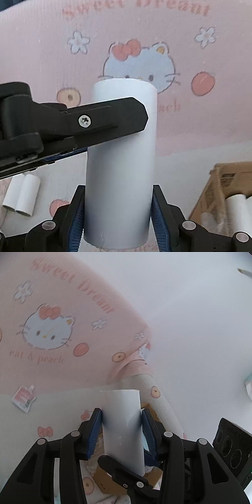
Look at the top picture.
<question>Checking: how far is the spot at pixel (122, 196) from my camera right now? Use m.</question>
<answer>about 0.091m</answer>
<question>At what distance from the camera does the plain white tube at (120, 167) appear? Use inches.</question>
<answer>about 3.7in</answer>
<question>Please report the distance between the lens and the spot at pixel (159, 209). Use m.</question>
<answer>about 0.089m</answer>
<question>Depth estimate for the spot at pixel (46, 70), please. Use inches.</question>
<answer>about 16.6in</answer>
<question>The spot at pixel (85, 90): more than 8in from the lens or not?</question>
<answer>yes</answer>
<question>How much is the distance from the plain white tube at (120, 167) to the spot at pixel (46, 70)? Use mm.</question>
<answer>about 415mm</answer>
